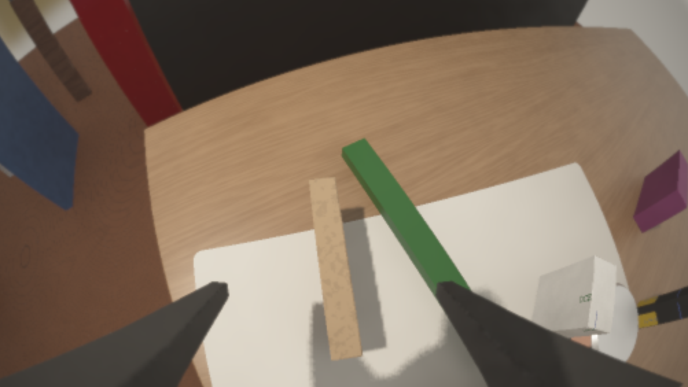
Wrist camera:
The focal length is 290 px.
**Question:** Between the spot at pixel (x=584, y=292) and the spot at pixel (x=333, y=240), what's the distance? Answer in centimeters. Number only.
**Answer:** 18.1

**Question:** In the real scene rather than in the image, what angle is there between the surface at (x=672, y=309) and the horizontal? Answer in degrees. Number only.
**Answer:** 90

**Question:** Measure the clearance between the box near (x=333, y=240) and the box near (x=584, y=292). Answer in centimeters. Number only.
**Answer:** 14.9

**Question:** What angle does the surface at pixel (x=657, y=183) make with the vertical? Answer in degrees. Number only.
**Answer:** 0

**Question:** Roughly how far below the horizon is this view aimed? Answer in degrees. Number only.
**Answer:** 64

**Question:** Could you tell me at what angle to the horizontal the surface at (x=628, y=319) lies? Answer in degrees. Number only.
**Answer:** 0

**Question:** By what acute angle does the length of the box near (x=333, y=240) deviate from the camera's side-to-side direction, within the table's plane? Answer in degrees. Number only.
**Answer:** 81

